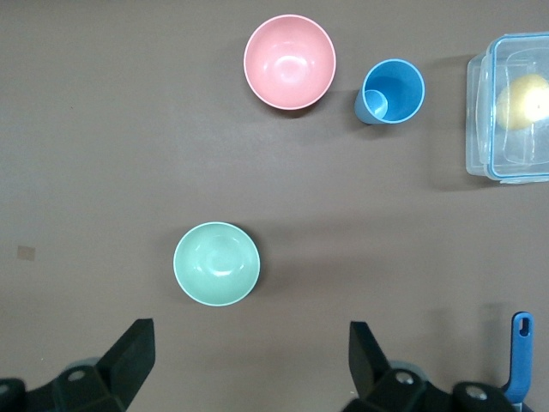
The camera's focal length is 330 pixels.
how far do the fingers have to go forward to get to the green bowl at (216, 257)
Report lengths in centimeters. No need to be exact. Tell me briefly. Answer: Something like 39 centimeters.
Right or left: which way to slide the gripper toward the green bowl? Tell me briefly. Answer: Confirmed: left.
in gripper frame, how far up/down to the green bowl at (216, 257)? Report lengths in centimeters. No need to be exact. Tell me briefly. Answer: Go 7 centimeters down.
